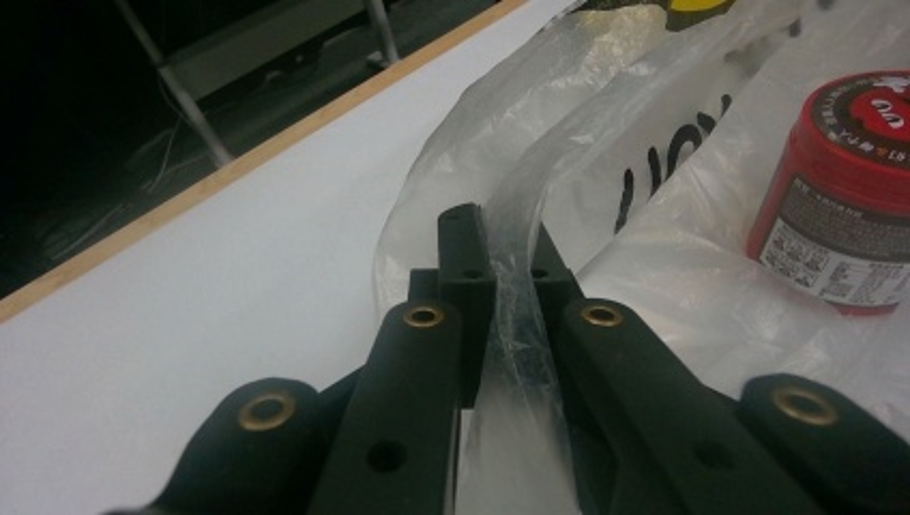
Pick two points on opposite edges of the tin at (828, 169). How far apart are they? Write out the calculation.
True size ≈ 8.4 cm
Endpoints: (828, 82), (828, 301)
Apparent size = 301 - 82 = 219 px
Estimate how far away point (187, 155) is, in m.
1.68
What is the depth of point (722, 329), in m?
0.20
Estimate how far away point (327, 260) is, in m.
0.27
